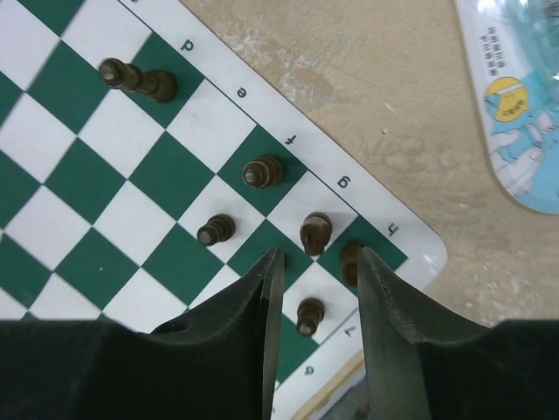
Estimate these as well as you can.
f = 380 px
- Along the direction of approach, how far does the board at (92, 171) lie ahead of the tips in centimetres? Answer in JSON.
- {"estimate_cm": 7.2}
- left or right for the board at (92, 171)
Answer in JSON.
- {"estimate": "left"}
